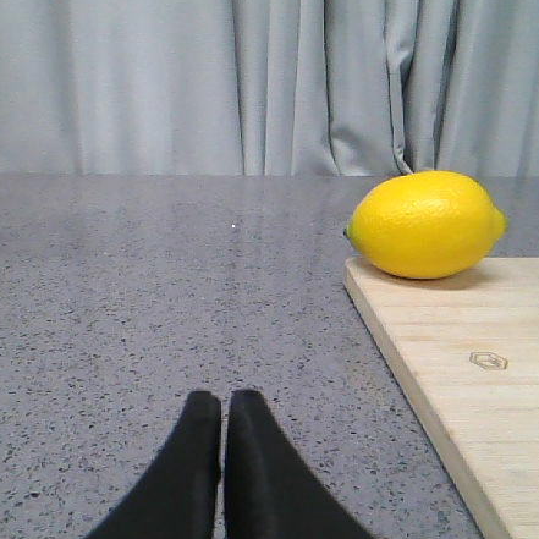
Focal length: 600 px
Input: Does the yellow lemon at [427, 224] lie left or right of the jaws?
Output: right
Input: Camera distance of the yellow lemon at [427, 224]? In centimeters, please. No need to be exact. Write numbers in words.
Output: thirty-five centimetres
